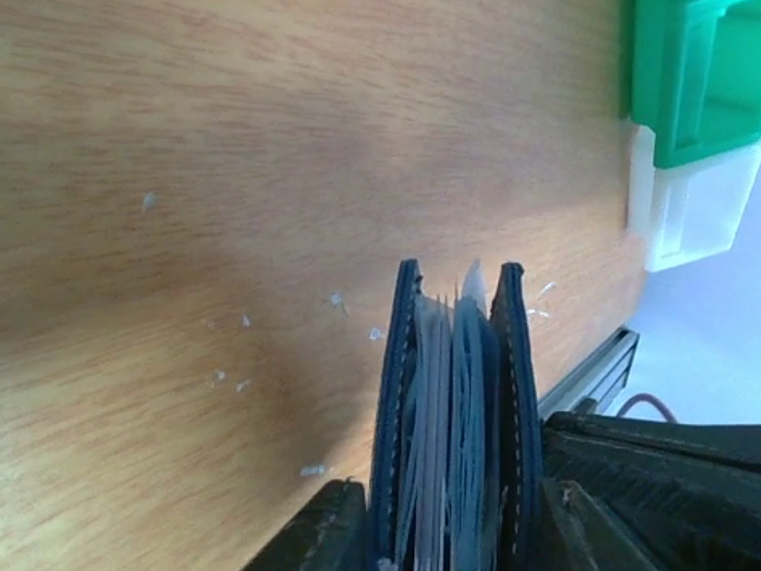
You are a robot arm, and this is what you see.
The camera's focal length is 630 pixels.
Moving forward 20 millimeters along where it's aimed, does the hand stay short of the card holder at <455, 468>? no
